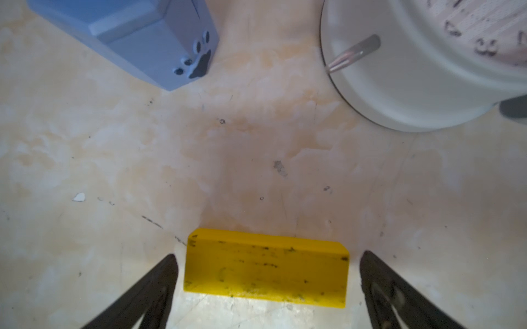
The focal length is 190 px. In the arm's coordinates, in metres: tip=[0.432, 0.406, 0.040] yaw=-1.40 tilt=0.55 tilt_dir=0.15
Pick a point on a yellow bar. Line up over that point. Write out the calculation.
Yellow bar: pixel (265, 271)
Spot straight below the gripper: (265, 261)
Error right in the picture ≈ 0.000 m
Error up in the picture ≈ -0.005 m
Picture right, in the arm's axes = (cos(yaw), sin(yaw)) = (cos(-1.40), sin(-1.40)) = (0.170, -0.985)
Picture up, in the arm's axes = (-sin(yaw), cos(yaw)) = (0.985, 0.170)
Move = error right × picture right + error up × picture up = 0.000 × (0.170, -0.985) + (-0.005) × (0.985, 0.170) = (-0.005, -0.001) m
Target = tip + move = (0.432, 0.406) + (-0.005, -0.001) = (0.427, 0.405) m
Length of the move = √((-0.005)² + (-0.001)²) = 0.005 m
Already lined up (within 0.02 m)? 0.005 < 0.02, so yes
